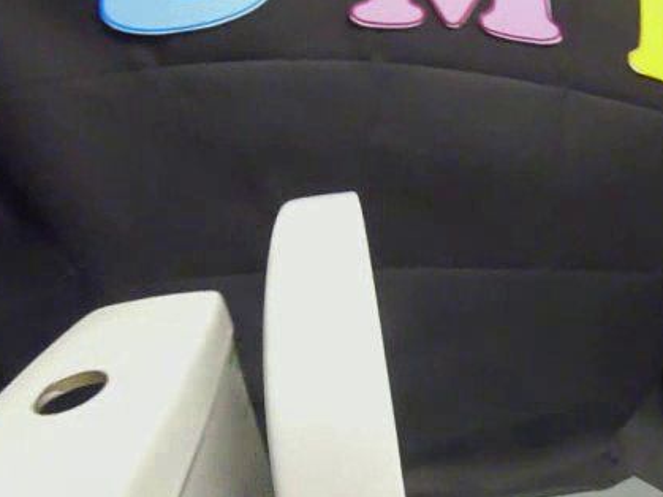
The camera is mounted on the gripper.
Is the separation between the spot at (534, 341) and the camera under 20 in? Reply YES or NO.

NO

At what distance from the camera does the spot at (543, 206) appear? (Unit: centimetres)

86.6 cm

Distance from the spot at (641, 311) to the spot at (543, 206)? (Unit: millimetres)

386 mm

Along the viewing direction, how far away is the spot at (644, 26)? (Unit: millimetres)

799 mm

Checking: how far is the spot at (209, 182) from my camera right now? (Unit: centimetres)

77.3 cm

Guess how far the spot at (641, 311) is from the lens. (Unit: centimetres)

97.0 cm

